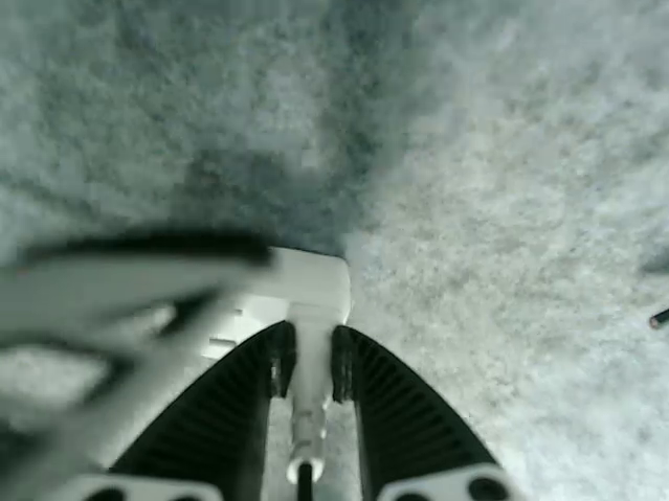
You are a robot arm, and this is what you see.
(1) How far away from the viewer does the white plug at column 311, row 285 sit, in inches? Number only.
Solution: 4.9
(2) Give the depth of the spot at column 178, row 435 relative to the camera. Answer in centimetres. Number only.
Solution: 8.6
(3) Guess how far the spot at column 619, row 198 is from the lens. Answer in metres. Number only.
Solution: 0.103
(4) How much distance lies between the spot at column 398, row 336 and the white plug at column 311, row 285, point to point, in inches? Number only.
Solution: 1.3
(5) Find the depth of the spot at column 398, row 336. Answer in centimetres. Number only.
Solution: 13.8
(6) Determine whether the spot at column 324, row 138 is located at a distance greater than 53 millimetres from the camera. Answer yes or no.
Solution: yes
